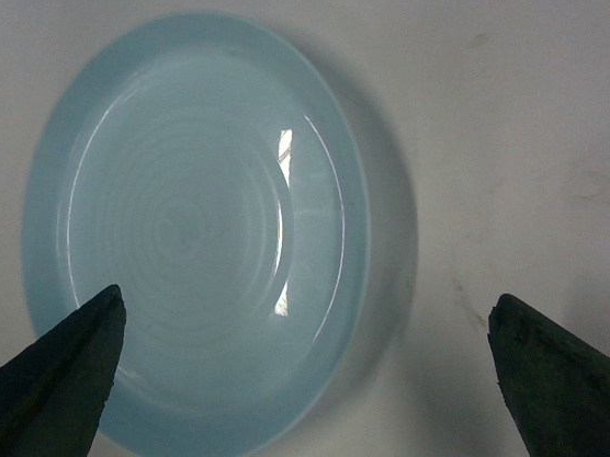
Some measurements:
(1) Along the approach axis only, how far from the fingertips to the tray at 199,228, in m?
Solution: The tray at 199,228: 0.082 m.
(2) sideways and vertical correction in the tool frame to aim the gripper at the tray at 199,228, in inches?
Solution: It's 1.5 in to the left and 1.3 in down in the gripper's frame.
